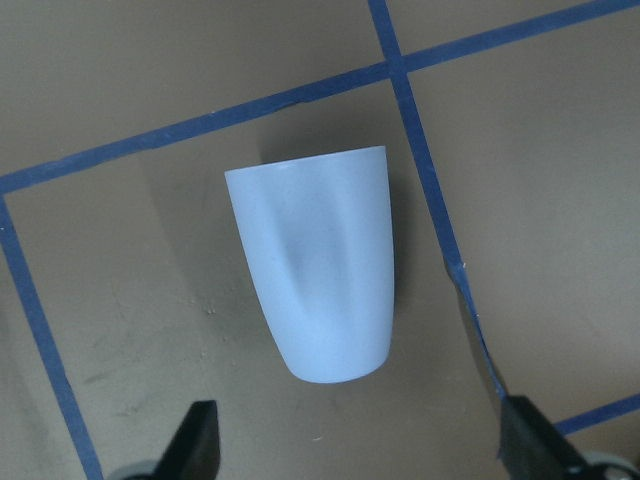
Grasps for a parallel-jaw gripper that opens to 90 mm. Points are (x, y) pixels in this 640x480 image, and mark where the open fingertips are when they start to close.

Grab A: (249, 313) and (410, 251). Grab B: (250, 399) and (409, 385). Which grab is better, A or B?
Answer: A

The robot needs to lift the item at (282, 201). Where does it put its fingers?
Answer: [[232, 284], [412, 254]]

